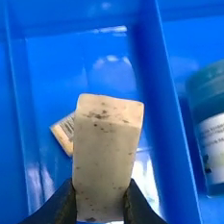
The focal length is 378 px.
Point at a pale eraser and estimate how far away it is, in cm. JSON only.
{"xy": [108, 155], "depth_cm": 11.8}
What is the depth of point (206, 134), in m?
0.21
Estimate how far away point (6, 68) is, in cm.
25.5
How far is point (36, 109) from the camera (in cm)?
25.1
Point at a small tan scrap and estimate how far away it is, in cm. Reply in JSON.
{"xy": [63, 129], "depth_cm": 23.0}
